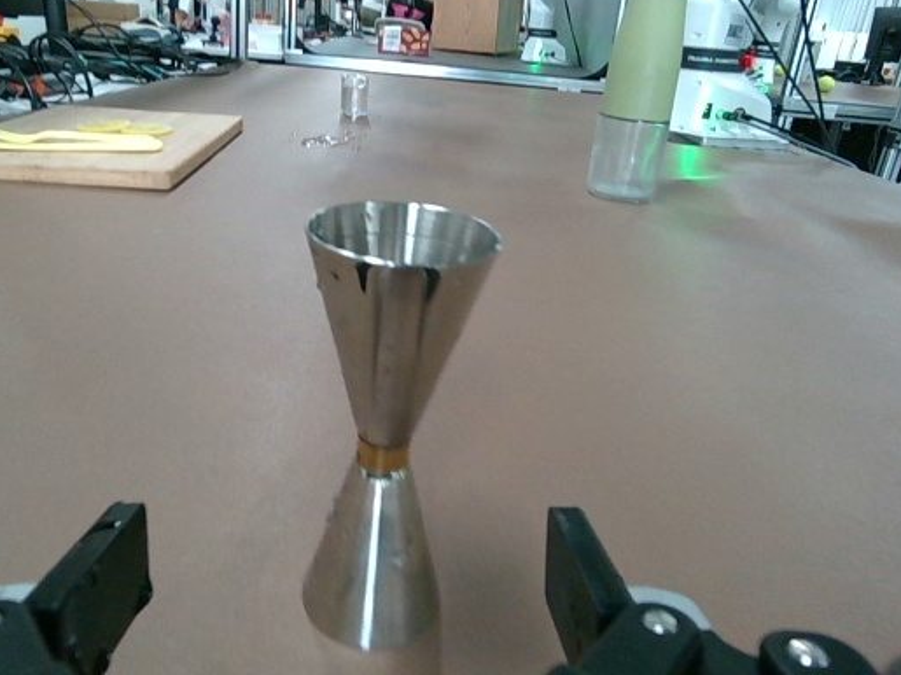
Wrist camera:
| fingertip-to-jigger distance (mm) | 45 |
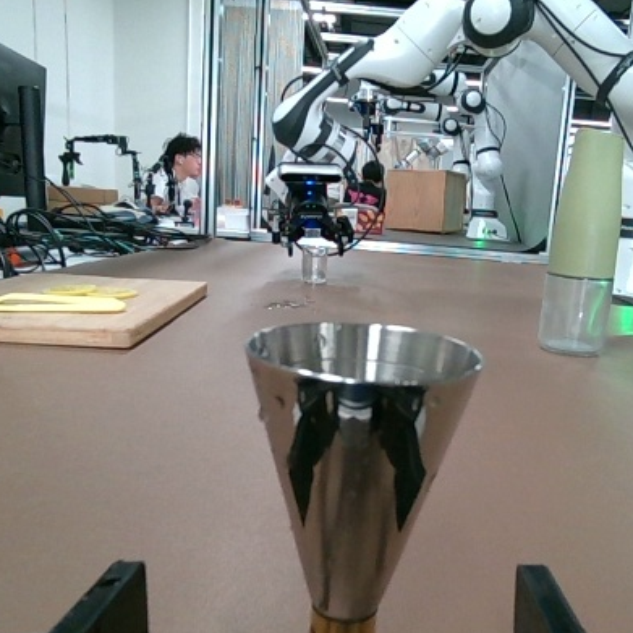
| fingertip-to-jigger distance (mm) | 72 |
